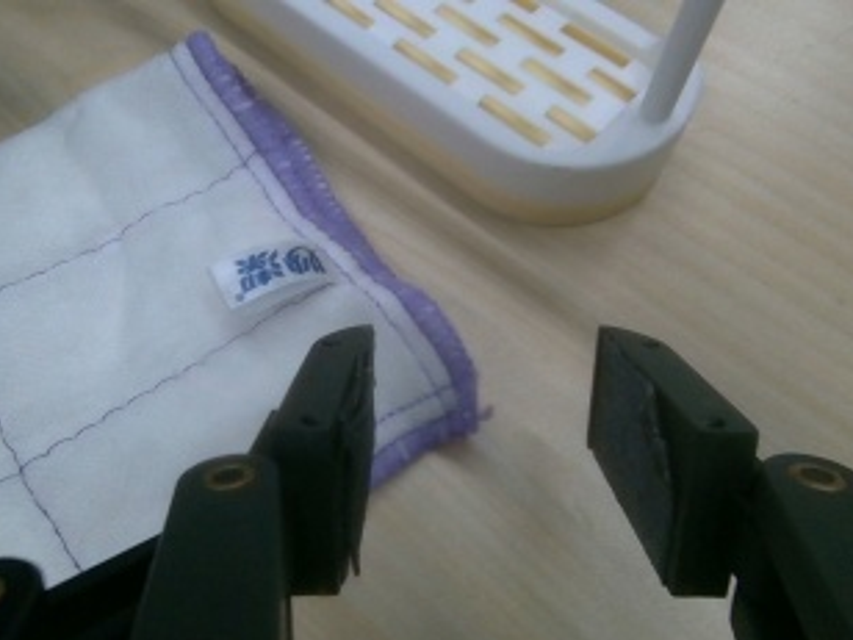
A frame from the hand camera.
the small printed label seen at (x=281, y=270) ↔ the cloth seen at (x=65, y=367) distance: 5.9 cm
